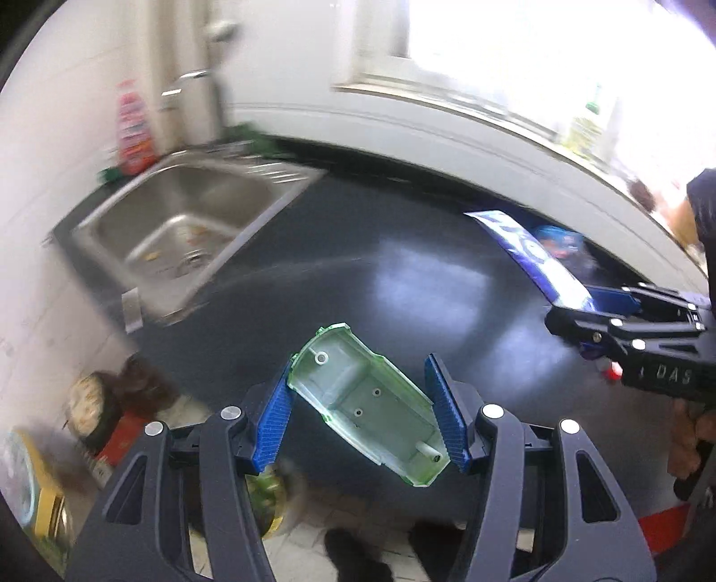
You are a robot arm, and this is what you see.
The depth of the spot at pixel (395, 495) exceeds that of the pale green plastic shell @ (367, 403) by 0.085 metres.
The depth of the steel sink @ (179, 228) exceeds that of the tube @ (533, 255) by 0.479 metres.
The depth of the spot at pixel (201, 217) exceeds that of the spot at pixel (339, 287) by 0.312 metres.
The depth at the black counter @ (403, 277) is 0.353 metres.
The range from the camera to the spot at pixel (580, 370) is 0.276 metres.
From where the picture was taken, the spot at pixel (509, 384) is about 0.266 metres away.
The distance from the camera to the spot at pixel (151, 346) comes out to 0.253 metres.
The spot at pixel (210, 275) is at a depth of 0.323 metres.
